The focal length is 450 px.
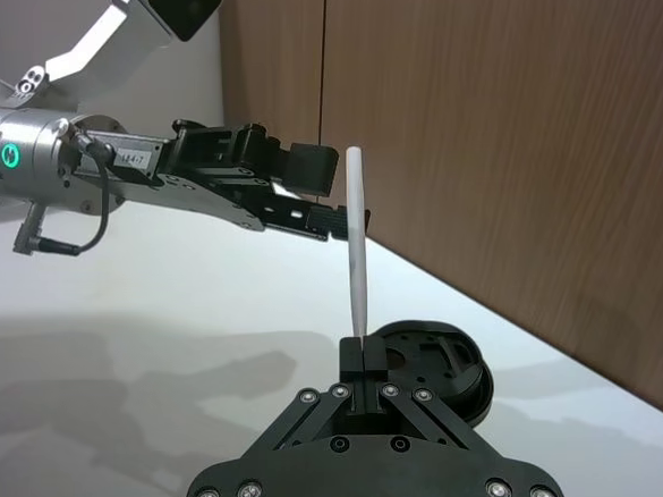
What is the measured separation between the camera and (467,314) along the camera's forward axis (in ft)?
1.664

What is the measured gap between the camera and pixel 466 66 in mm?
460

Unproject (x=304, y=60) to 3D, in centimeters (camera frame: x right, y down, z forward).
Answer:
(-4.2, -28.8, 68.2)

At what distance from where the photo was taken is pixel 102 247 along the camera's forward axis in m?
0.588

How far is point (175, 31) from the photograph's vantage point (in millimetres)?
296

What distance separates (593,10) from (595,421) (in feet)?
1.117

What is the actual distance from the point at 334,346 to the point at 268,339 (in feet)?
0.222

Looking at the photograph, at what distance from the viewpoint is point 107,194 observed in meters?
0.255

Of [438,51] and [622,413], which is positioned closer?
[622,413]

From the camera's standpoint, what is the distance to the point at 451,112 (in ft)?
1.607

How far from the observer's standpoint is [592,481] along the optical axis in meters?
0.327

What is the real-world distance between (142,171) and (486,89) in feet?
1.163

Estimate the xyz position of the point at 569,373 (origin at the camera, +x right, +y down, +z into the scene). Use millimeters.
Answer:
(230, 121, 426)

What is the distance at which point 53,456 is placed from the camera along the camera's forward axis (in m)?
0.325

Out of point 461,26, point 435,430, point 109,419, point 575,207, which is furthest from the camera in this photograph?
point 461,26

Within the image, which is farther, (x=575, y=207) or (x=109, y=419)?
(x=575, y=207)

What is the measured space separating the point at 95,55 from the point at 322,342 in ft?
1.013

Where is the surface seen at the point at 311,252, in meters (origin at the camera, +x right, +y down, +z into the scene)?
(-0.028, 0.005, 0.602)

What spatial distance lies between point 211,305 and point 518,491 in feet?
1.419

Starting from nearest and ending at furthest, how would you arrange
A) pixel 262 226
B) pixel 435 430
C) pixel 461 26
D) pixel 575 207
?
pixel 435 430
pixel 262 226
pixel 575 207
pixel 461 26

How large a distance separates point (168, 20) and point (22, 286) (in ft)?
1.252

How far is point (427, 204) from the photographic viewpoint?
55.4cm

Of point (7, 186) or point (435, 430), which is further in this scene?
point (7, 186)
